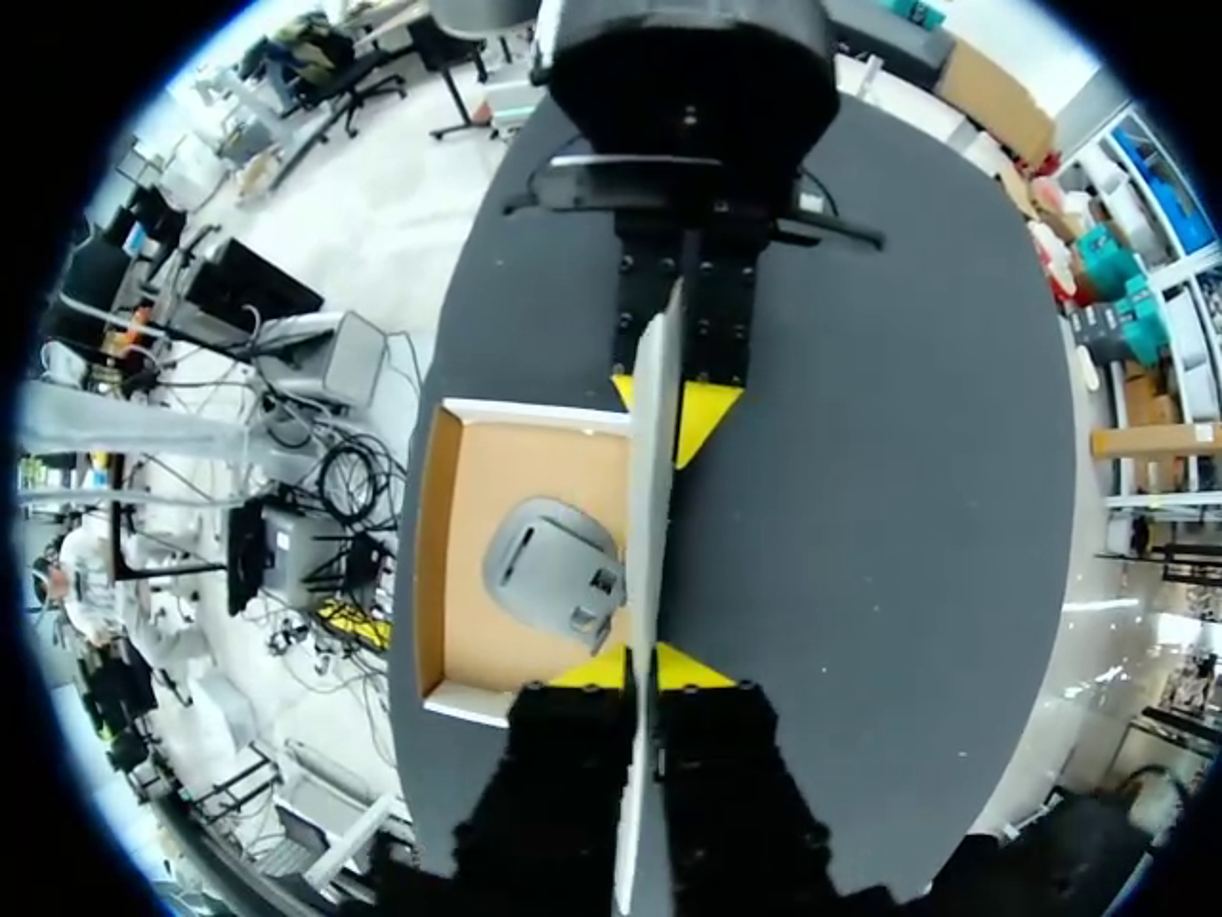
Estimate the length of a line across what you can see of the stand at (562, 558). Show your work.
Real size ≈ 8.1 cm
Endpoints: (532, 625), (584, 512)
Apparent size = √((584 - 532)² + (625 - 512)²) = 124 px
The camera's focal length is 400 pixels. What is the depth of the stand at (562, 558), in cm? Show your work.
Depth = focal length · real size / apparent size = 400 · 8.1 / 124 = 26.1 cm
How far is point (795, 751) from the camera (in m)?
0.252
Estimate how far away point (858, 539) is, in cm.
25.9
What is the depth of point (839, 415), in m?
0.264
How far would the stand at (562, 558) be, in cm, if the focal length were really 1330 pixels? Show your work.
Depth = focal length · real size / apparent size = 1330 · 8.1 / 124 = 86.9 cm
